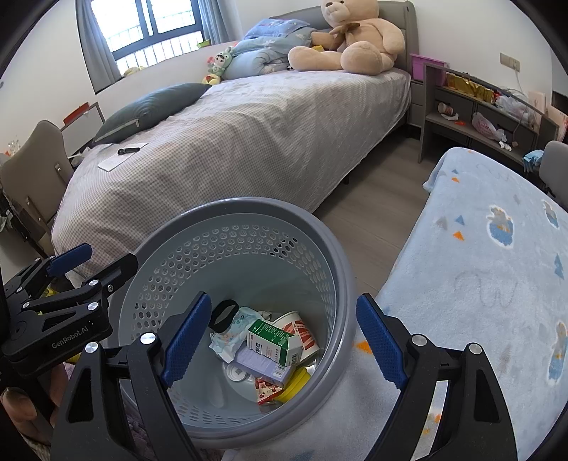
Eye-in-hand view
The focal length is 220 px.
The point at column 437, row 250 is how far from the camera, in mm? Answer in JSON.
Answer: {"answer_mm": 190}
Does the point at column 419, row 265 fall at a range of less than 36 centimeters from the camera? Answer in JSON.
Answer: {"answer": true}
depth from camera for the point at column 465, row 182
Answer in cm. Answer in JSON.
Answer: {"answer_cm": 25.2}
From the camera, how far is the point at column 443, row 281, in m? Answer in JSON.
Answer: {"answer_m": 0.166}
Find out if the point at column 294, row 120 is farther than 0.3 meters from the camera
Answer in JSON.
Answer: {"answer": true}
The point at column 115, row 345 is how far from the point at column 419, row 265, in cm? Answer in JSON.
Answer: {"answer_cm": 32.0}
